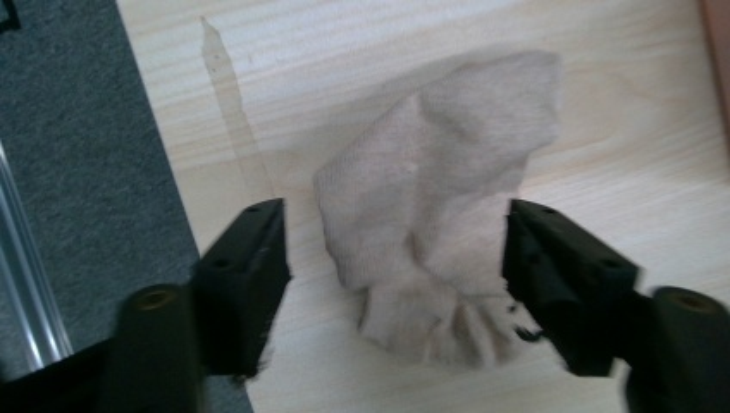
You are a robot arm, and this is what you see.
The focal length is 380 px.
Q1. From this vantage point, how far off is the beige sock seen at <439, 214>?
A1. about 143mm

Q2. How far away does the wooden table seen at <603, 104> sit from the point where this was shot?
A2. about 149mm

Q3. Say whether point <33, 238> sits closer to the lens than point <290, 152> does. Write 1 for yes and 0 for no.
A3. 0

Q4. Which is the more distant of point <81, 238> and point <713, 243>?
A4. point <81, 238>

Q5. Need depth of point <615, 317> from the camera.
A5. about 68mm

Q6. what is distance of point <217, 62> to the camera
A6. about 147mm

